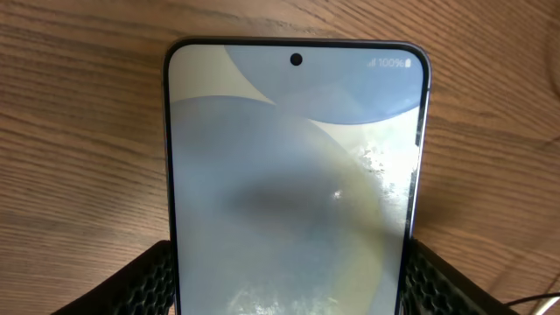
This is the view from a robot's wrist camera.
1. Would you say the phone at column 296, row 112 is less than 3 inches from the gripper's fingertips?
Yep.
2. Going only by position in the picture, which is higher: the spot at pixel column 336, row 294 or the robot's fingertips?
The robot's fingertips.
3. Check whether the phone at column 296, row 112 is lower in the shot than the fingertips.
Nope.
